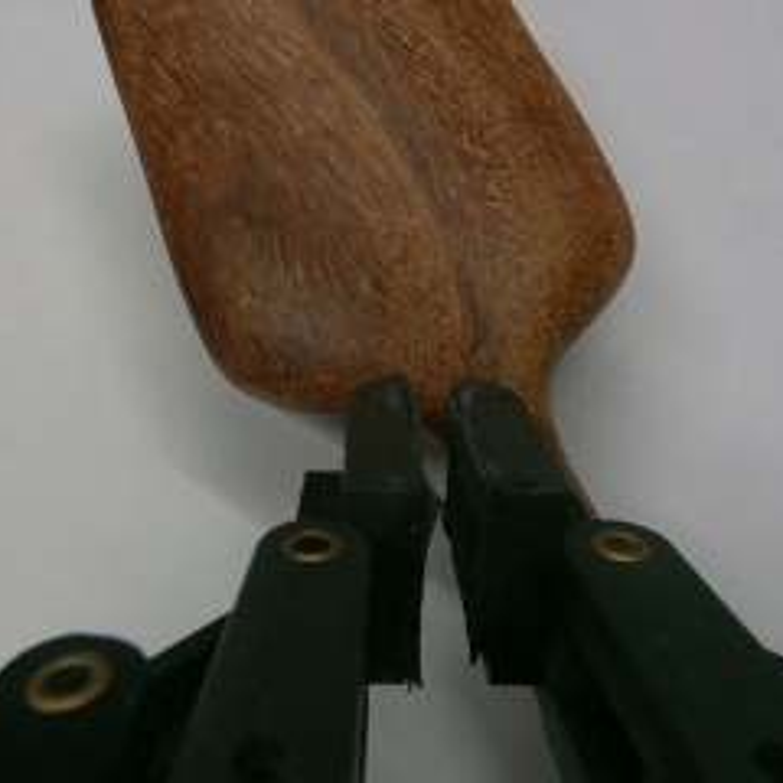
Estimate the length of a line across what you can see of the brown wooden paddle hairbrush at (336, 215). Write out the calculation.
Physical span ≈ 8.2 cm
Opposite edges: (161, 215), (628, 215)
Apparent span = 628 - 161 = 467 px
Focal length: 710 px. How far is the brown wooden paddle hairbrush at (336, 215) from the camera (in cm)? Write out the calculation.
Distance from the camera = focal length * physical span / apparent span = 710 * 8.2 / 467 = 12.5 cm
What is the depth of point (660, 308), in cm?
15.4
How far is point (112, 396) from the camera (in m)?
0.154
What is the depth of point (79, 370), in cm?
15.8
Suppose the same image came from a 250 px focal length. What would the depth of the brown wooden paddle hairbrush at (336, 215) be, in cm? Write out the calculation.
Distance from the camera = focal length * physical span / apparent span = 250 * 8.2 / 467 = 4.4 cm
